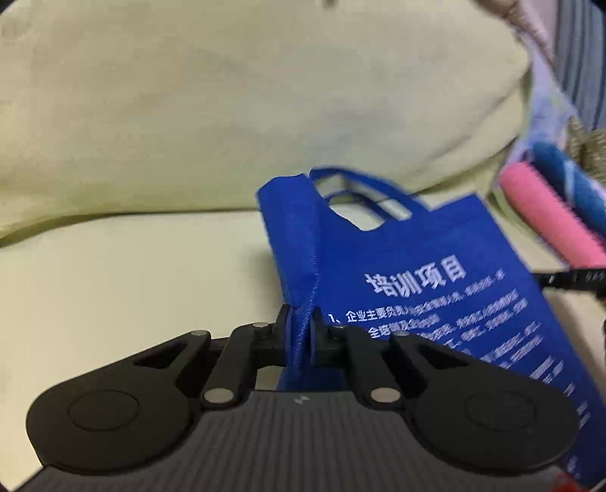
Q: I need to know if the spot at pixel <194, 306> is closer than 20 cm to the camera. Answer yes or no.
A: no
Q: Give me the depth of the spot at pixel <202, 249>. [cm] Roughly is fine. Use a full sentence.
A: The spot at pixel <202, 249> sits 30 cm from the camera.
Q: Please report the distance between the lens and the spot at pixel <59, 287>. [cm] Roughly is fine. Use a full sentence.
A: Looking through the camera, the spot at pixel <59, 287> is about 23 cm away.
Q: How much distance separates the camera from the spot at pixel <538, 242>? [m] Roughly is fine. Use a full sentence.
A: The spot at pixel <538, 242> sits 0.42 m from the camera.
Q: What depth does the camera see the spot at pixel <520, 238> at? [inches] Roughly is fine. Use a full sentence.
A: The spot at pixel <520, 238> lies at roughly 17 in from the camera.
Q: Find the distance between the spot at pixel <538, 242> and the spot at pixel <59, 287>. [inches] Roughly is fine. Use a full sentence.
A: The 3D distance between the spot at pixel <538, 242> and the spot at pixel <59, 287> comes to 30 in.
